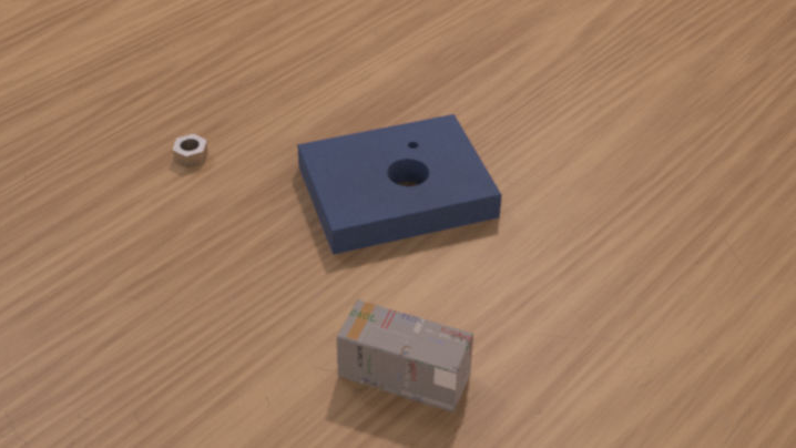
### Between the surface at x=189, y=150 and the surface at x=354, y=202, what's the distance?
approx. 12.8cm

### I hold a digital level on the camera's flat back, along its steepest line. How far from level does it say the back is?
approx. 46°

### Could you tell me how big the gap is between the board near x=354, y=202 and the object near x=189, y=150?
approx. 5.9cm

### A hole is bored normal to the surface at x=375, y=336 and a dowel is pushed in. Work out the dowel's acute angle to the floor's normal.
approx. 0°

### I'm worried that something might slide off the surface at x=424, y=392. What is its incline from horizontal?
approx. 90°

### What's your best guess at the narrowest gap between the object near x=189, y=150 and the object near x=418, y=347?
approx. 17.4cm

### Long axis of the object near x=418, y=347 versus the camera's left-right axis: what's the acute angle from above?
approx. 21°

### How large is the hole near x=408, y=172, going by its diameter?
approx. 2.5cm

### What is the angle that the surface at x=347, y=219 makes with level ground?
approx. 0°

